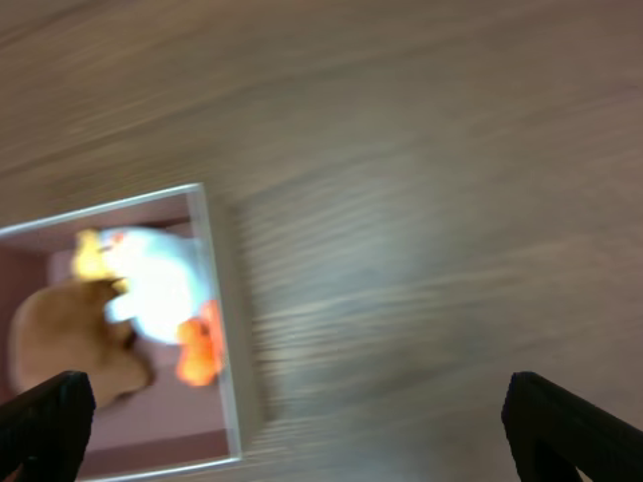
Q1. How big is the sideways gap from the hand to the brown plush toy, and which way?
A1. Left: 17.3 cm.

Q2. Quick sanity check: is the white duck plush closer than 40 cm to the end effector tips? (Y/N)
A2. Y.

Q3. How far forward along the gripper's pointing direction does the brown plush toy sit relative to the gripper's fingertips?
A3. 19.8 cm.

